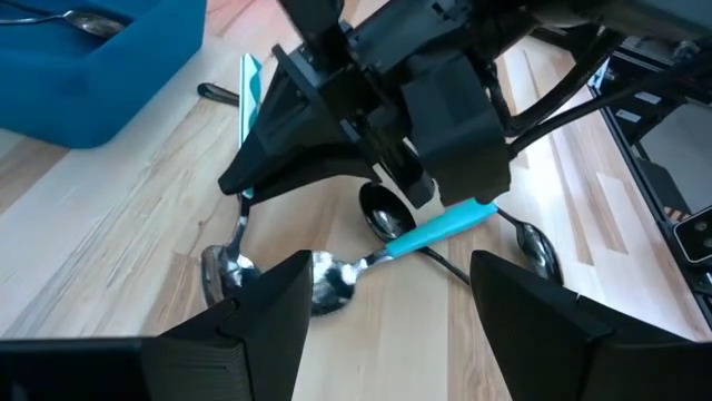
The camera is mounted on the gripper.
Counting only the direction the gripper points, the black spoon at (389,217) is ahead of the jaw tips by 134 millimetres.
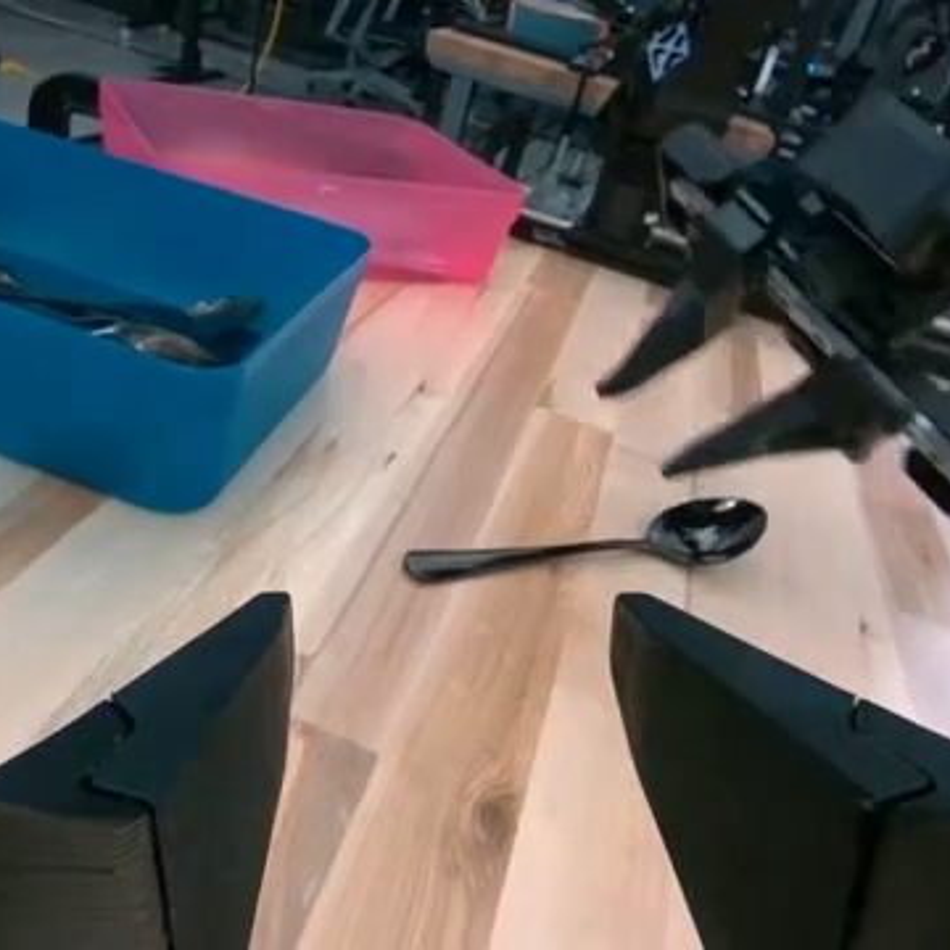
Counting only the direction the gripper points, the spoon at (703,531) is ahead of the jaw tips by 243 millimetres.
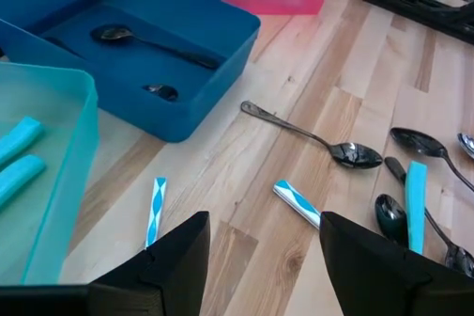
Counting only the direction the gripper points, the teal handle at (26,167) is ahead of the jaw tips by 152 millimetres.
